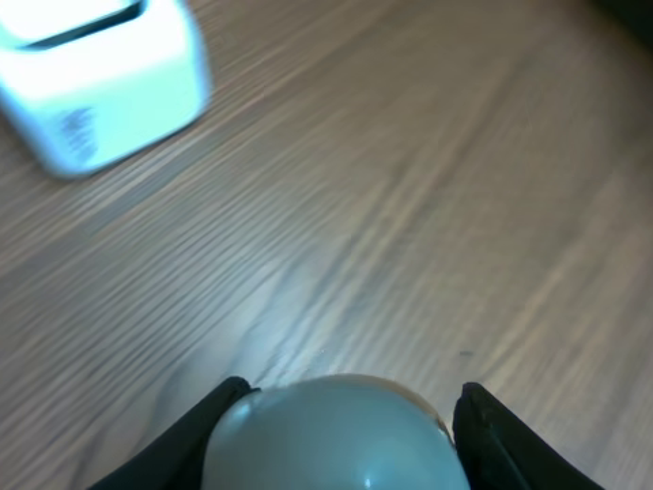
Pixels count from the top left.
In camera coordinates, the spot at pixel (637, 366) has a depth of 0.267 m.
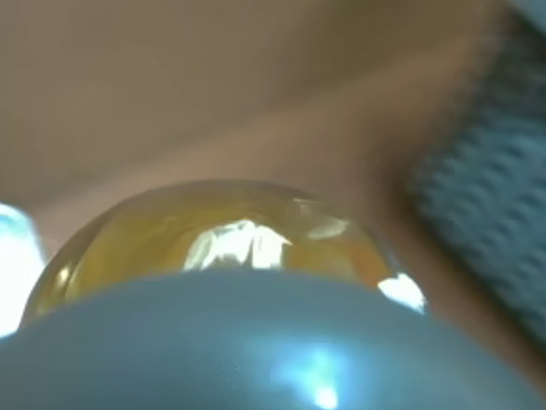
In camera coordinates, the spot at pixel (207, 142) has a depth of 0.656 m.
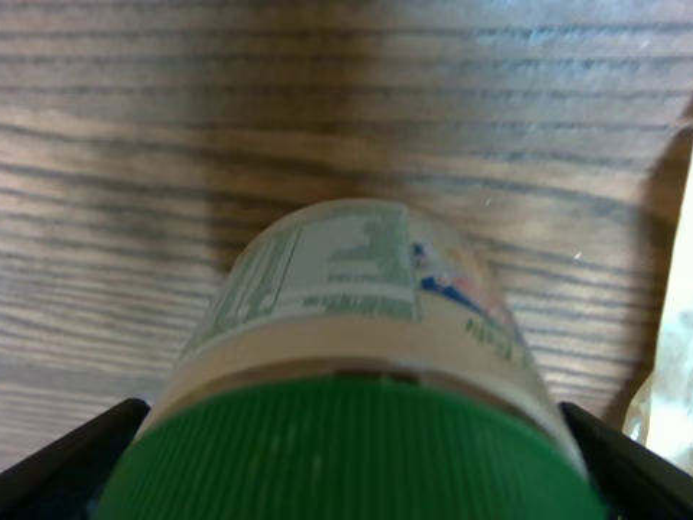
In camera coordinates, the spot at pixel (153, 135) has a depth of 0.102 m.
